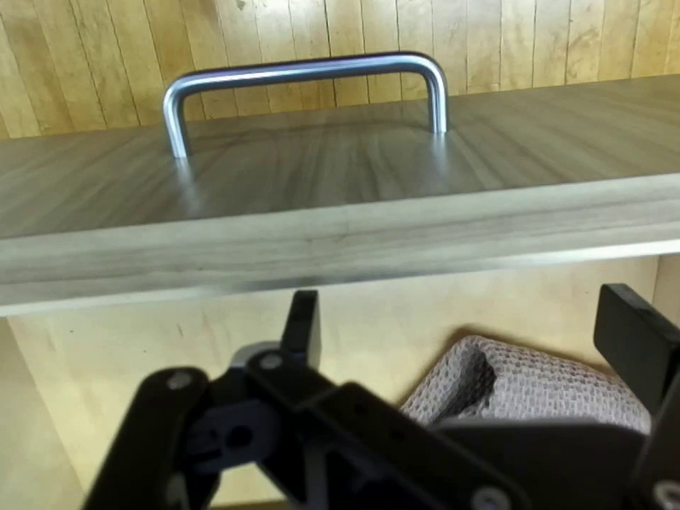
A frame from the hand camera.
[INFO] pixel (x=554, y=461) range from camera (cm): 8.7
[INFO] closer to viewer pixel (x=532, y=465) vs pixel (x=261, y=403): pixel (x=532, y=465)
[INFO] 3D distance between pixel (x=261, y=403) and pixel (x=557, y=431) (cm): 6.0
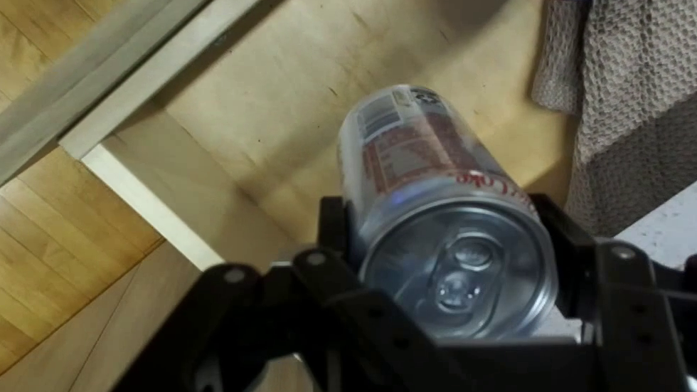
[INFO] pixel (x=625, y=33) range from camera (cm): 27.8
[INFO] closer to viewer pixel (x=515, y=230) vs pixel (x=122, y=357): pixel (x=515, y=230)
[INFO] 3D distance between pixel (x=122, y=357) and pixel (x=97, y=41) (cm): 55.0
